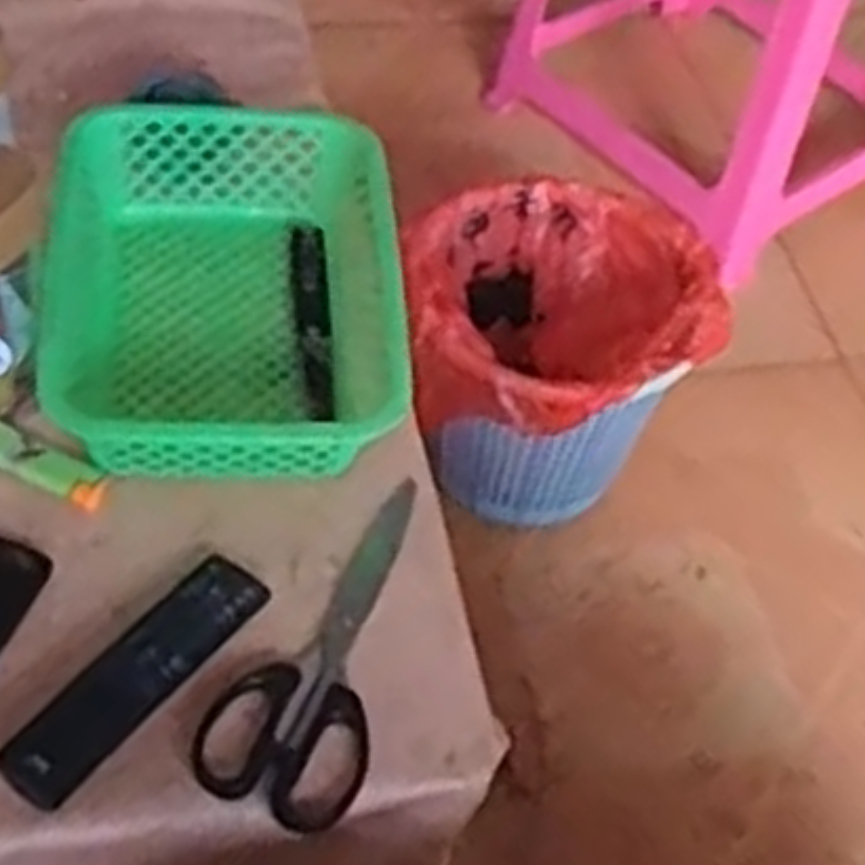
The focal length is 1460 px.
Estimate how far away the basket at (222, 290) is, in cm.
80.6
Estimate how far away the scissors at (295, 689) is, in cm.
69.8
